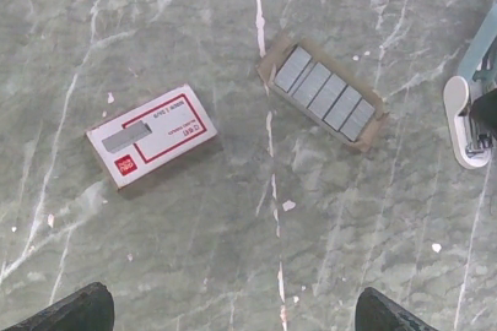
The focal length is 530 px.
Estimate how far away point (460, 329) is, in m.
0.37
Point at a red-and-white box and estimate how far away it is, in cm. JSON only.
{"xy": [141, 139], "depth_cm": 30.7}
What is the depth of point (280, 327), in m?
0.33
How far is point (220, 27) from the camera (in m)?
0.35
